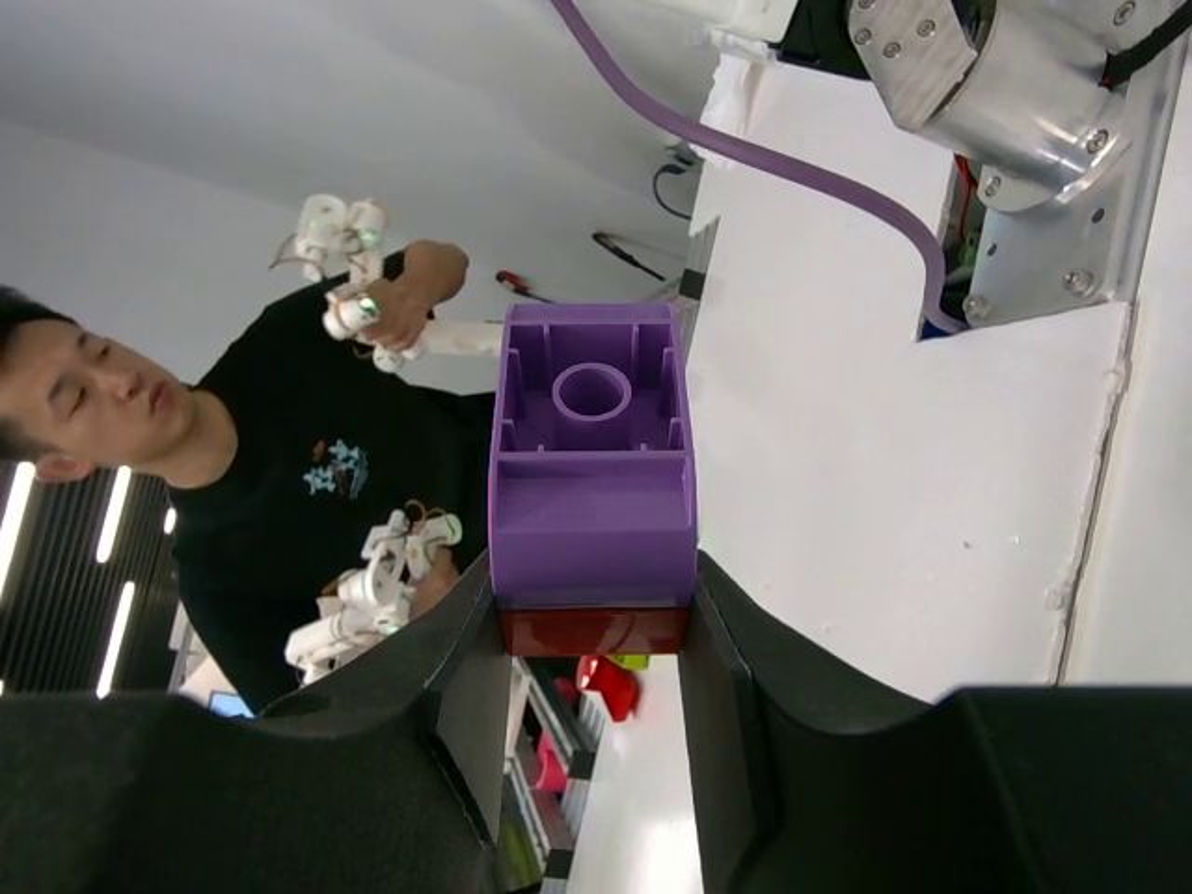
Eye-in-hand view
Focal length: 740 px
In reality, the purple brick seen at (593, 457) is 1.2 inches wide.
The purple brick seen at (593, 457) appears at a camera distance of 4.5 inches.
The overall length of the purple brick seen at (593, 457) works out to 2.2 inches.
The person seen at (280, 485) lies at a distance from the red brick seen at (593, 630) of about 38.1 inches.
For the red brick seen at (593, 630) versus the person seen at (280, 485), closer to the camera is the red brick.
